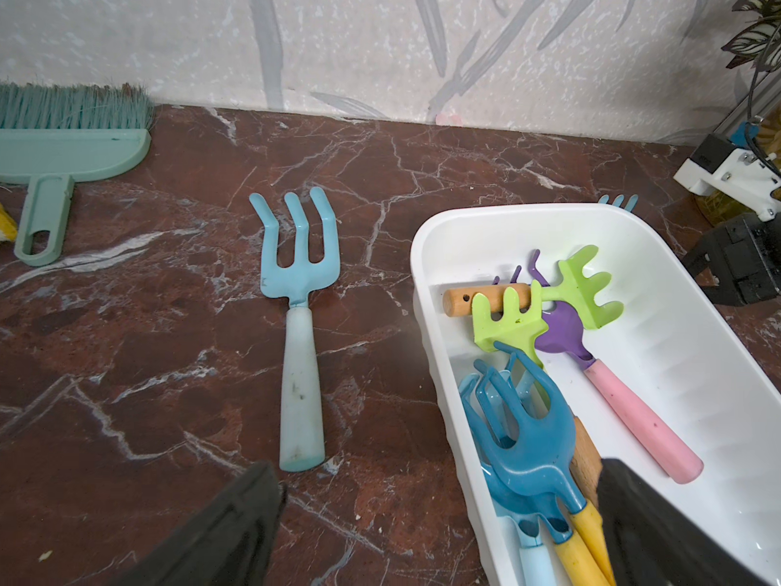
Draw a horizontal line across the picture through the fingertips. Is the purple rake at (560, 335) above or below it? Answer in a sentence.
In the picture, the purple rake at (560, 335) is above the fingertips.
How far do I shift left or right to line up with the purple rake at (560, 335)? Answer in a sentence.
Laterally, the purple rake at (560, 335) lies away from the gripper tips by 11.3cm to the right.
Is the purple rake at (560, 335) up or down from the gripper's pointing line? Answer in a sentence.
For pointing at the purple rake at (560, 335), the required vertical shift in the end effector's frame is down.
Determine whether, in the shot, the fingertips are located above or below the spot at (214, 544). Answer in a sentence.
In the shot, the fingertips are above the spot at (214, 544).
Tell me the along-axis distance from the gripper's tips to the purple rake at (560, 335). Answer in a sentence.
The approach-axis offset between the TCP and the purple rake at (560, 335) is 18.7cm.
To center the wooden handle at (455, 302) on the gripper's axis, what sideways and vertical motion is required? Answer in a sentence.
Aligning the claw with the wooden handle at (455, 302) in the tool frame takes 1.6cm to the right and 4.0cm down.
